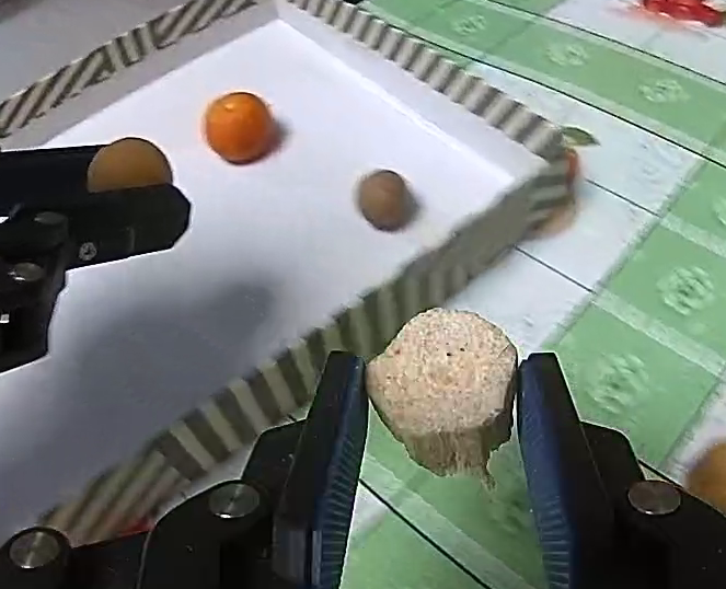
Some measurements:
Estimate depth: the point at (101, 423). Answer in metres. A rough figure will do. The point at (101, 423) sits about 0.23 m away.
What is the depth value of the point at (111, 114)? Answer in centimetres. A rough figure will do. Roughly 34 cm.
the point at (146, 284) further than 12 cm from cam Yes
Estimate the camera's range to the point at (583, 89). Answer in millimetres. Approximately 310 mm.
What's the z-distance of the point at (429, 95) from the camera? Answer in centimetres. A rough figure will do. Looks like 29 cm.
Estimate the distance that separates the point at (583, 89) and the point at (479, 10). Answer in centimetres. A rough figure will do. Estimated: 10 cm.
